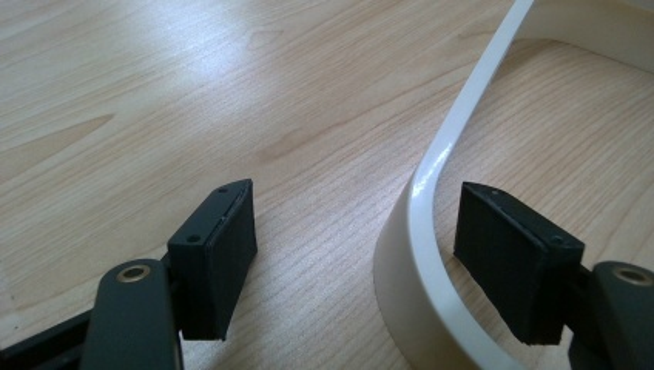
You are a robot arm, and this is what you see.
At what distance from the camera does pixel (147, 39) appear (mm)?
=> Approximately 154 mm.
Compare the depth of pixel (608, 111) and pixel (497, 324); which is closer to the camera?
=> Pixel (497, 324).
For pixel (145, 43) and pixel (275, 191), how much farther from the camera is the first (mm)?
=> Approximately 37 mm.
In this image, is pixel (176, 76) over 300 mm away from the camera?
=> No.
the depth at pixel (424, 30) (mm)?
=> Approximately 165 mm.
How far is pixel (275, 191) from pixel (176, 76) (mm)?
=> Approximately 73 mm.
